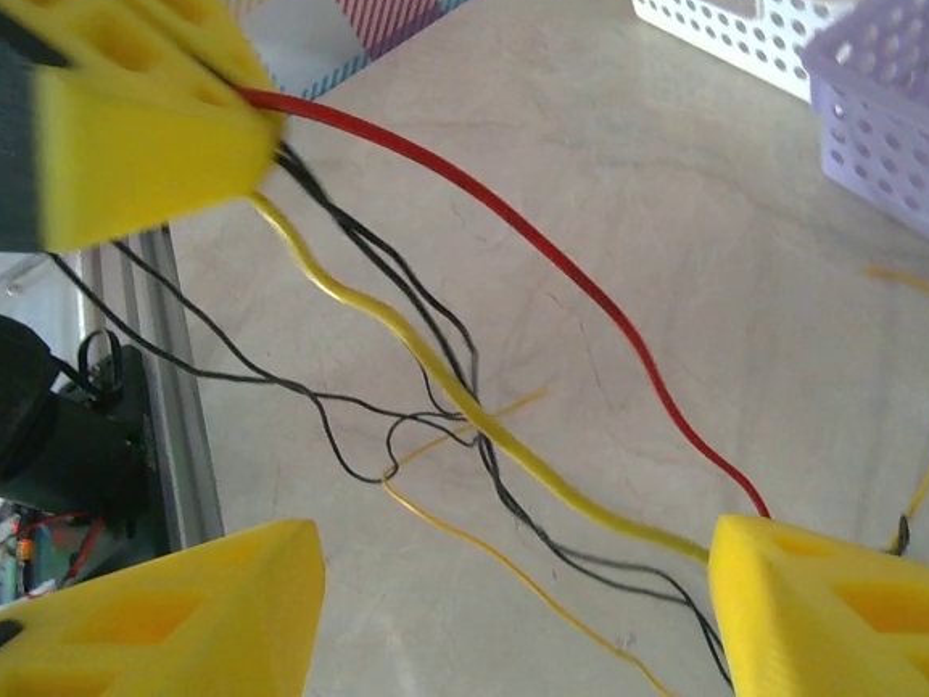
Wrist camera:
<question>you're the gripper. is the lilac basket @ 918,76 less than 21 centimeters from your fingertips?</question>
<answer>No.</answer>
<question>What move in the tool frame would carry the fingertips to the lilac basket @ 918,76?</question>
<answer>21.8 centimeters right, then 3.8 centimeters up, then 29.0 centimeters forward.</answer>
